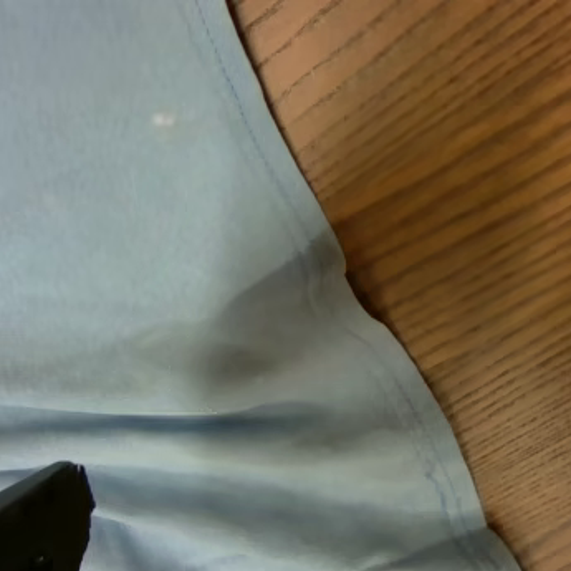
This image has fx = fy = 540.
**Compute the distance along the gripper's forward axis from the finger tips to the blue fabric at (88, 308).**
approx. 4.4 inches

**The gripper needs to line up with the blue fabric at (88, 308); what side-to-side move does that take?**
left by 3.8 inches

